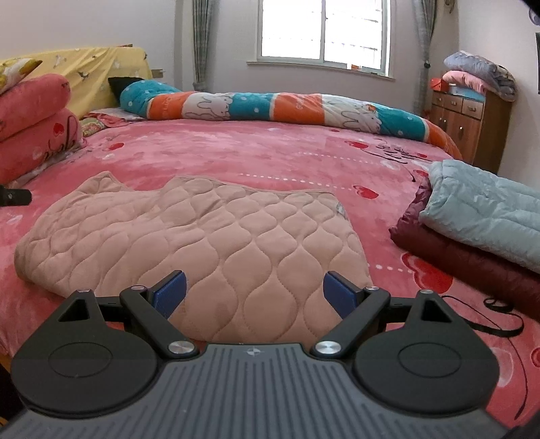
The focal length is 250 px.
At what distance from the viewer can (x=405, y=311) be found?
0.259 feet

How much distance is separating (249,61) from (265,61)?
172 mm

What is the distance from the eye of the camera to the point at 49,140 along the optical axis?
21.00 inches

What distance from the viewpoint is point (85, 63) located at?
37.08 inches

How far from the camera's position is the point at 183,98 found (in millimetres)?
1089

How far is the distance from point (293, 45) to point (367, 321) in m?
2.81

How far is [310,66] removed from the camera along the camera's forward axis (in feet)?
7.12

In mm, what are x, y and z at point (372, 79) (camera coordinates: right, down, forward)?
(1172, -1379, 2072)

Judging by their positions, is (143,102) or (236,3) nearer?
(143,102)

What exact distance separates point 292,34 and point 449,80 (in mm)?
1630

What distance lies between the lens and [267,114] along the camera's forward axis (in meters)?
1.04

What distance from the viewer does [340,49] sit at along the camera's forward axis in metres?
2.11

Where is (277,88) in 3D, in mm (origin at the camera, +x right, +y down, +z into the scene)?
(203, -1321, 2354)

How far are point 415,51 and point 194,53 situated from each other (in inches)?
90.27

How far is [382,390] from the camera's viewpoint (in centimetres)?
3.8

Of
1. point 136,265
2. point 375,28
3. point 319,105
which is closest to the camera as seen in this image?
point 136,265

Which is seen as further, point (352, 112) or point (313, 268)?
point (352, 112)

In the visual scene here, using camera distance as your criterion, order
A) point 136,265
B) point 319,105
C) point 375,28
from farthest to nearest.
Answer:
1. point 375,28
2. point 319,105
3. point 136,265

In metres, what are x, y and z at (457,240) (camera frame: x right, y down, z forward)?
(0.271, 0.034, 0.257)

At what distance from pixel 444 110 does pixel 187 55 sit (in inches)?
98.68

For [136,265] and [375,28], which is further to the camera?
[375,28]

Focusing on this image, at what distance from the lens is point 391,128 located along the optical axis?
102.4 centimetres

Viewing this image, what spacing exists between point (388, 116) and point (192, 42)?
2.07 metres
